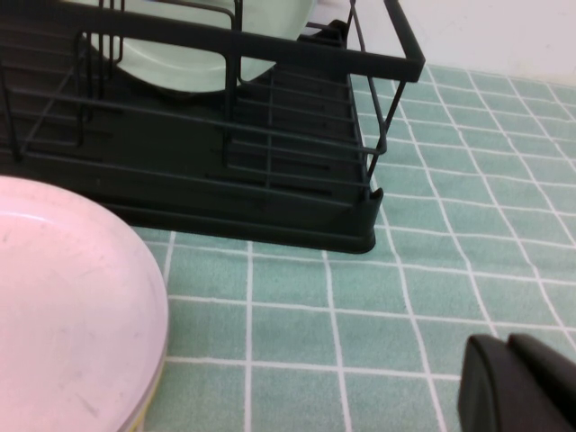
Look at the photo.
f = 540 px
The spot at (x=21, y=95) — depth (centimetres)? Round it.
39 cm
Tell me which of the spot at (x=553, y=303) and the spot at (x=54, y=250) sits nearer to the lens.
The spot at (x=54, y=250)
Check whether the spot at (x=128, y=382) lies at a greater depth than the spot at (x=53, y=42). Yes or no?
No
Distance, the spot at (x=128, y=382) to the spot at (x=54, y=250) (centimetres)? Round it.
9 cm
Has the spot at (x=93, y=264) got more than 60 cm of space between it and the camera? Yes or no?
No
